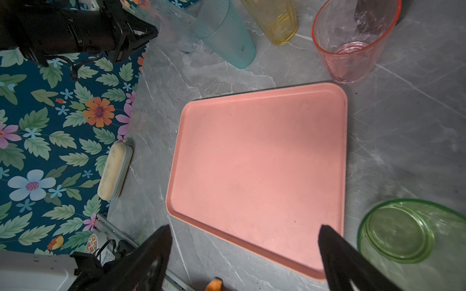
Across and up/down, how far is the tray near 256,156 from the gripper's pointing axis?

3.0 cm to the right and 7.5 cm down

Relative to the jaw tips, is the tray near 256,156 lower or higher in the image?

higher

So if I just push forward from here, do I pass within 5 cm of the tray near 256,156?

no

